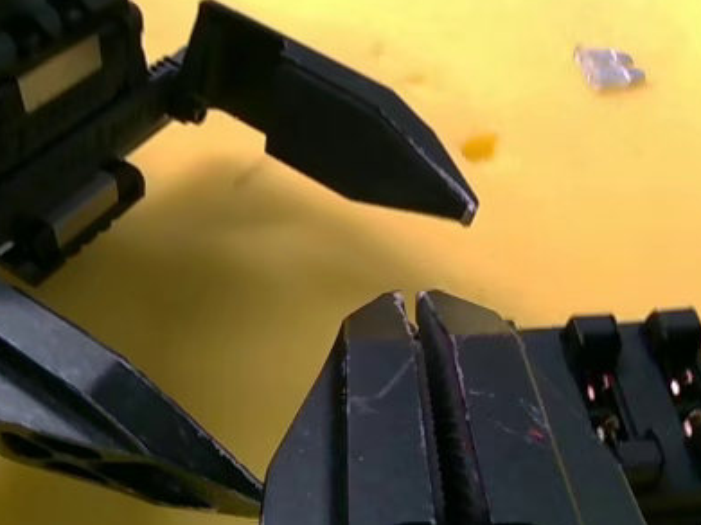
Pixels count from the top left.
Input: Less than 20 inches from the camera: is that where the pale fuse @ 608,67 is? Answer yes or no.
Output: Yes.
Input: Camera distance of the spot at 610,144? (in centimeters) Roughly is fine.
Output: The spot at 610,144 lies at roughly 21 centimeters from the camera.
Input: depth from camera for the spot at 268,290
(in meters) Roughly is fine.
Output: The camera sees the spot at 268,290 at a depth of 0.17 meters.
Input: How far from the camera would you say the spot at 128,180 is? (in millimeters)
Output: The spot at 128,180 is at a depth of 163 millimeters.
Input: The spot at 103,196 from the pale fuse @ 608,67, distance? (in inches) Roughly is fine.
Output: A string stretched from the spot at 103,196 to the pale fuse @ 608,67 would measure 7 inches.
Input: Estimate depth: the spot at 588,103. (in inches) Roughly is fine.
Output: The z-distance from the camera to the spot at 588,103 is 9 inches.
